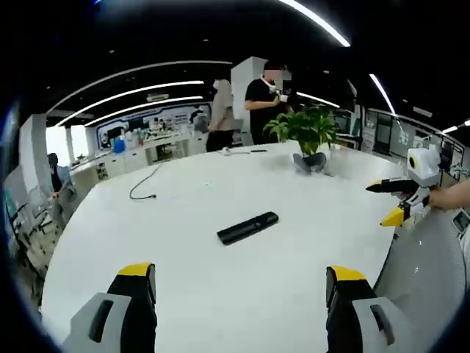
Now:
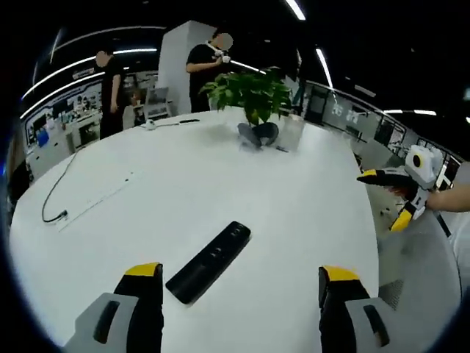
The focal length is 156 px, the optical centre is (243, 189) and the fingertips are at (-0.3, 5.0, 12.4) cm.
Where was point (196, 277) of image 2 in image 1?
[239, 233]
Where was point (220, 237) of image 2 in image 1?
[259, 217]
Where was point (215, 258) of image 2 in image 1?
[255, 226]
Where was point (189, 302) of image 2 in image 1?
[227, 244]
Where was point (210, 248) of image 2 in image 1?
[252, 221]
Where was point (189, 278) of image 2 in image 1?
[234, 232]
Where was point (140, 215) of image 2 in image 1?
[212, 203]
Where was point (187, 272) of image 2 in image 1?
[234, 229]
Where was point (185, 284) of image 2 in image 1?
[229, 234]
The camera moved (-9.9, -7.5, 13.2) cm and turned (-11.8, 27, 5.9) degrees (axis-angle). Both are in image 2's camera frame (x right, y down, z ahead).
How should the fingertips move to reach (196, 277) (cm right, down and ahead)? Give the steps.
Same point in image 1: (239, 233)
Lens distortion: too large to triangulate
Depth by eye ≈ 16.7 cm
Right of the camera ≈ -5.9 cm
Down from the camera ≈ 11.0 cm
Offset = (right, down, depth) - fingertips = (-5.9, 11.0, 16.7) - (-0.3, 5.0, 12.4) = (-5.6, 6.0, 4.3) cm
If I closed now, would that point be between the fingertips? no
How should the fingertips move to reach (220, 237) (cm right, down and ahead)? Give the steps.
Same point in image 1: (259, 217)
Lens distortion: small
With the camera's turn undone = (259, 217) rotated by (11.8, -27, -5.9) degrees = (184, 187)
Shift in y = 187 - 237 = -50 px
Pixels from centre = 187 - 189 = -2 px
Depth = (focal length * move down - pixels from centre * move ahead) / shift = (156 * (-7.5) - (-2) * 13.2) / (-50) = (-1170 - (-26.4)) / (-50) = -1143.6 / (-50) = 22.9 cm
Right of the camera ≈ -3.4 cm
Down from the camera ≈ 7.2 cm
Offset = (right, down, depth) - fingertips = (-3.4, 7.2, 22.9) - (-0.3, 5.0, 12.4) = (-3.1, 2.2, 10.5) cm
If I closed now, would that point be between the fingertips? no
